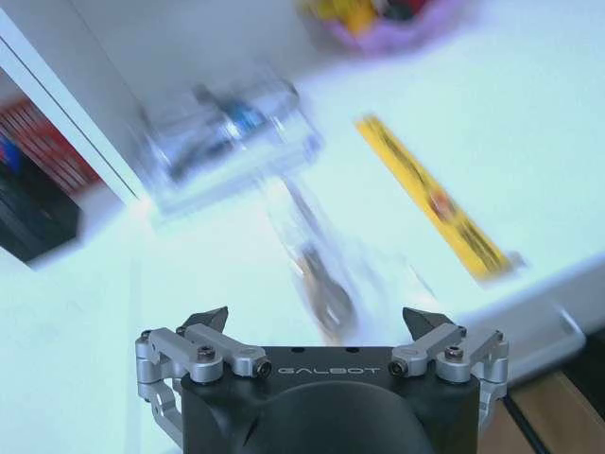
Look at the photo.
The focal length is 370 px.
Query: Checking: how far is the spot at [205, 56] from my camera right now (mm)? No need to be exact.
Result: approx. 600 mm
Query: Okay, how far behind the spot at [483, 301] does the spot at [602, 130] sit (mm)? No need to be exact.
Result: approx. 74 mm
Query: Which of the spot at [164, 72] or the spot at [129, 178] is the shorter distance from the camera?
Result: the spot at [129, 178]
